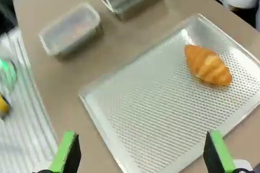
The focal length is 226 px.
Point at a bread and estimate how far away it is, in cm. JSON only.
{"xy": [209, 65], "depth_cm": 49.4}
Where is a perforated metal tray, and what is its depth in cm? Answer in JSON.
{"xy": [148, 121], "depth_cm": 50.6}
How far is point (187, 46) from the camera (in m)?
0.56
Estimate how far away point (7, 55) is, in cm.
94.5
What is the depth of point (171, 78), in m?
0.55
